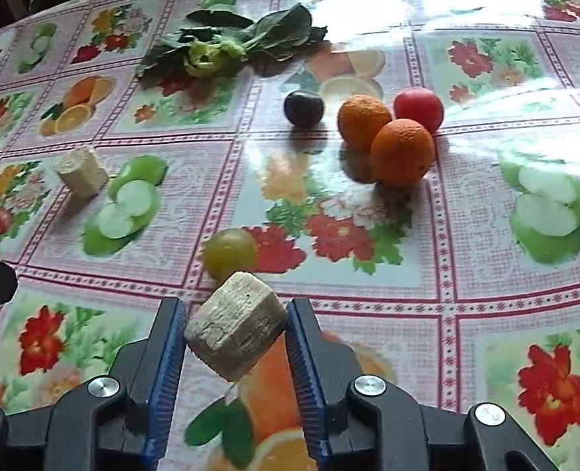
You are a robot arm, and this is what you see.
Quick one: the point at x=38, y=266 nearer the lens than the point at x=240, y=343?
A) Yes
B) No
B) No
Which of the point at x=445, y=451 and the point at x=531, y=343 is at the front, depth-wise?
A) the point at x=531, y=343
B) the point at x=445, y=451
B) the point at x=445, y=451
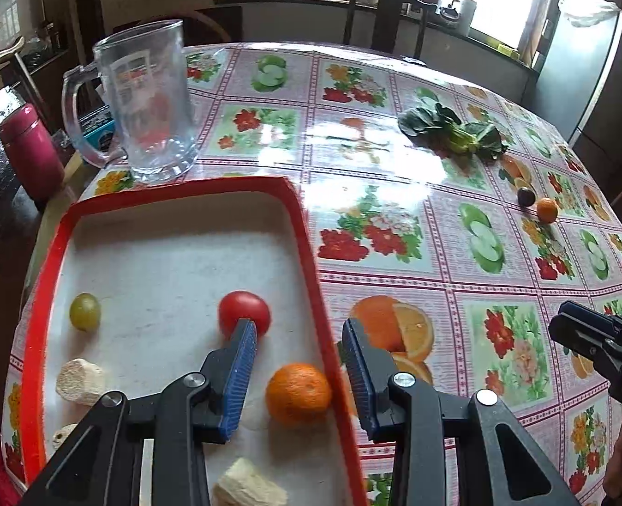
Quick one: the point at x=314, y=303 nearer the lens than the point at x=459, y=267?
A) Yes
B) No
A) Yes
Which of the point at x=460, y=377 and the point at x=533, y=326 is at the front, depth-wise?
A) the point at x=460, y=377
B) the point at x=533, y=326
A) the point at x=460, y=377
